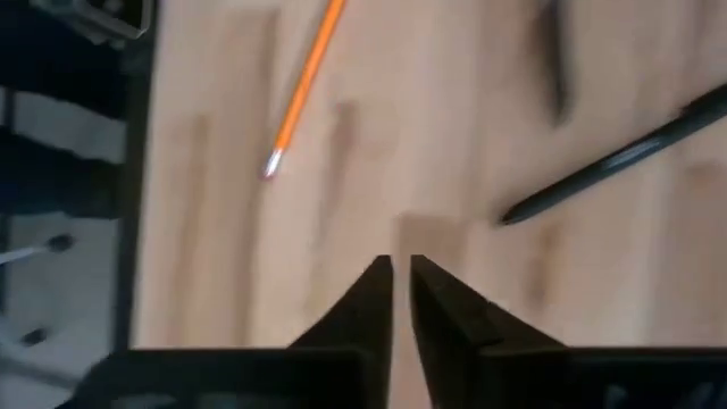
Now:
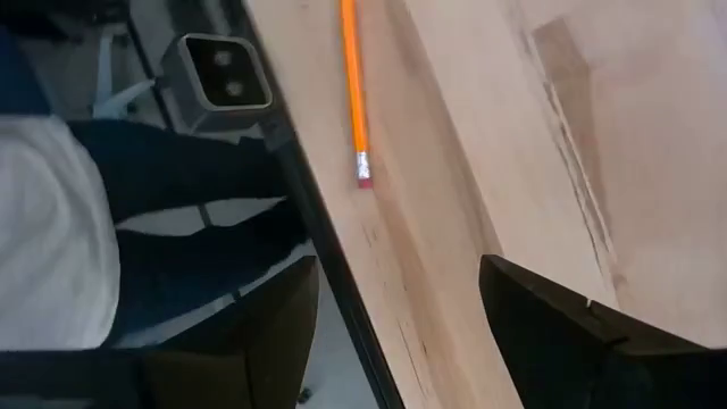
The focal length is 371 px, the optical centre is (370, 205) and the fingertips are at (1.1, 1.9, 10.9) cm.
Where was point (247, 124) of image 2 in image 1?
[114, 35]
